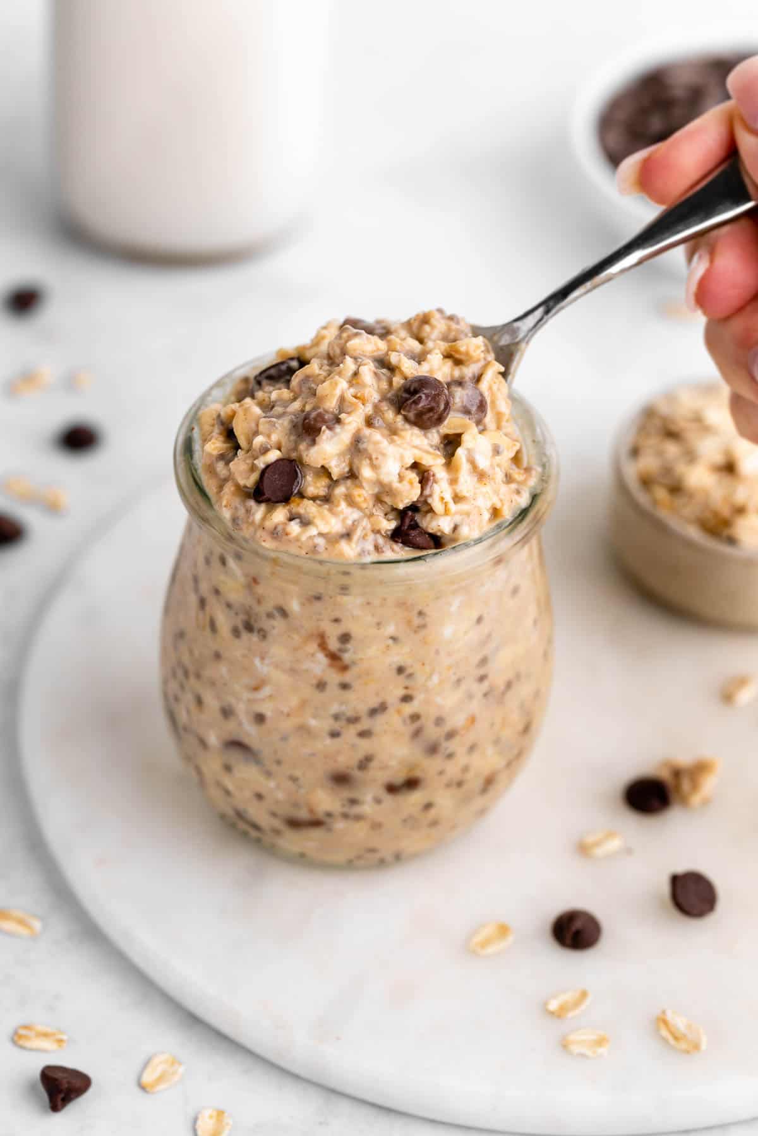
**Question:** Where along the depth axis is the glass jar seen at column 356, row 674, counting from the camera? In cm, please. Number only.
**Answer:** 46.9

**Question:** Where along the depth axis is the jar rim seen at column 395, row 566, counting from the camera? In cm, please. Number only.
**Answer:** 45.1

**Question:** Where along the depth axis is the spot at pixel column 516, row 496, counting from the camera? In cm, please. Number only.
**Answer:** 46.9

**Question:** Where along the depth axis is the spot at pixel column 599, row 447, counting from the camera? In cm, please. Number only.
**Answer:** 64.1

